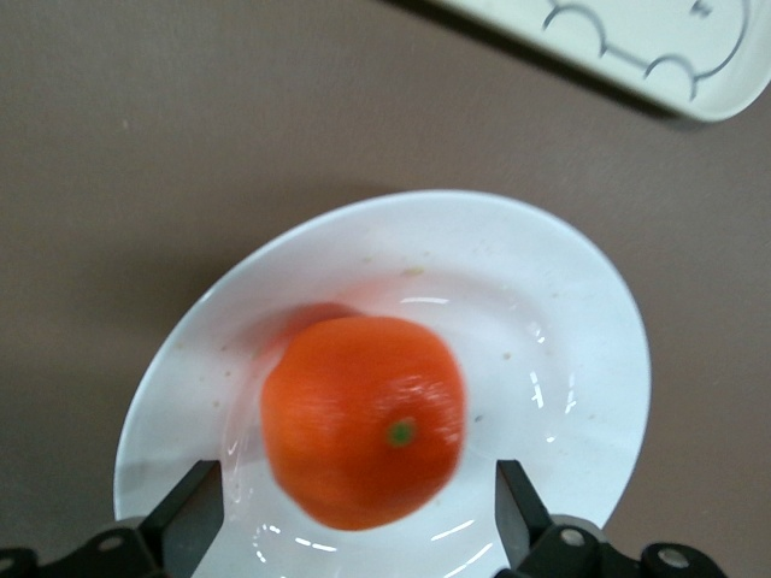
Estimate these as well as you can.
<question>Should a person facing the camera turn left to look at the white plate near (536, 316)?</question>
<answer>Yes.</answer>
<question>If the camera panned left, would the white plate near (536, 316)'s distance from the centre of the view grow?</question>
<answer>Yes.</answer>
